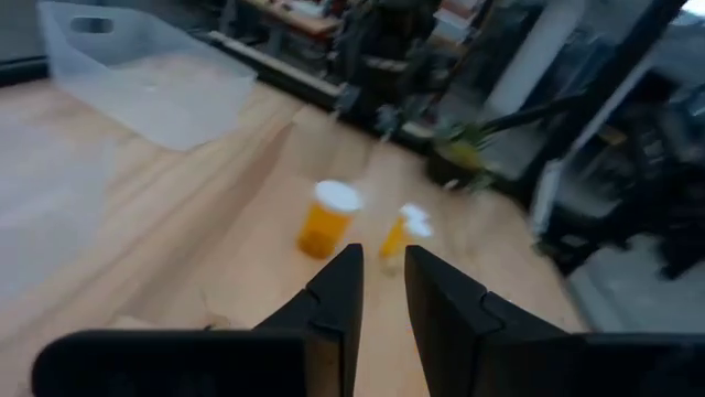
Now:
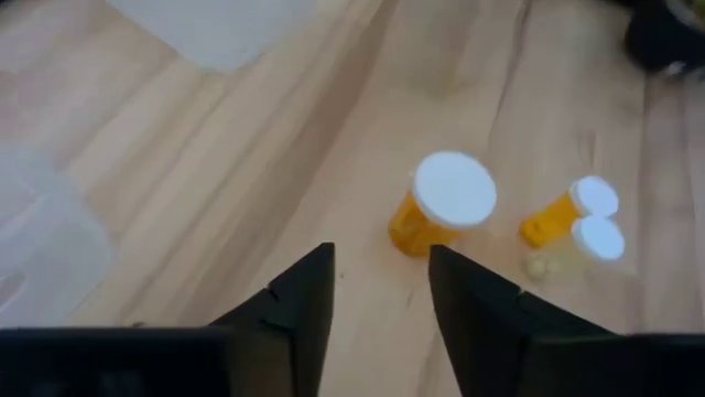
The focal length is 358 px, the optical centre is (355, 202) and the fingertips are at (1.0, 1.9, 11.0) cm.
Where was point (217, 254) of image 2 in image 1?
[175, 245]
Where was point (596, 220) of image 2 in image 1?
[414, 220]
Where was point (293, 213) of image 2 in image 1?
[230, 228]
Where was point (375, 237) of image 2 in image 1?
[287, 245]
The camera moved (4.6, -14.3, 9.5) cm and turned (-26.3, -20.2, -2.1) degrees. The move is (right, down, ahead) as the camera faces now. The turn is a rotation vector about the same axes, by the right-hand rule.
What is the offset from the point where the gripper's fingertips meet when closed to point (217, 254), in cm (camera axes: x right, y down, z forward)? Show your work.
Same point in image 1: (175, 245)
Lens distortion: small
Without the rotation = (175, 245) rotated by (26.3, 20.2, 2.1) degrees = (312, 74)
Disparity in y = 74 − 254 = -180 px
Pixels from centre = 74 − 202 = -128 px
Depth = (focal length × move down − pixels from centre × move ahead) / disparity = (358 × (-14.3) − (-128) × 9.5) / (-180) = (-5119.4 − (-1216)) / (-180) = -3903.4 / (-180) = 21.7 cm
Right of the camera = (x − centre x) × depth / focal length = (217 − 355) × 21.7 / 358 = -8.4 cm
Down from the camera = (y − centre y) × depth / focal length = (254 − 202) × 21.7 / 358 = 3.2 cm
From the fingertips = (right, down, depth) − fingertips = (-8.4, 3.2, 21.7) − (1.0, 1.9, 11.0) = (-9.4, 1.3, 10.7) cm
If I closed now, would that point be between the fingertips? no
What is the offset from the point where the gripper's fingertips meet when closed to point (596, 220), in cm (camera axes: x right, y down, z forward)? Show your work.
Same point in image 1: (414, 220)
Lens distortion: small
Without the rotation = (414, 220) rotated by (26.3, 20.2, 2.1) degrees = (576, 40)
Disparity in y = 40 − 220 = -180 px
Pixels from centre = 40 − 202 = -162 px
Depth = (focal length × move down − pixels from centre × move ahead) / disparity = (358 × (-14.3) − (-162) × 9.5) / (-180) = (-5119.4 − (-1539)) / (-180) = -3580.4 / (-180) = 19.9 cm
Right of the camera ≈ 13.6 cm
Down from the camera ≈ 1.0 cm
From the fingertips = (right, down, depth) − fingertips = (13.6, 1.0, 19.9) − (1.0, 1.9, 11.0) = (12.6, -0.9, 8.9) cm
If I closed now, would that point be between the fingertips? no
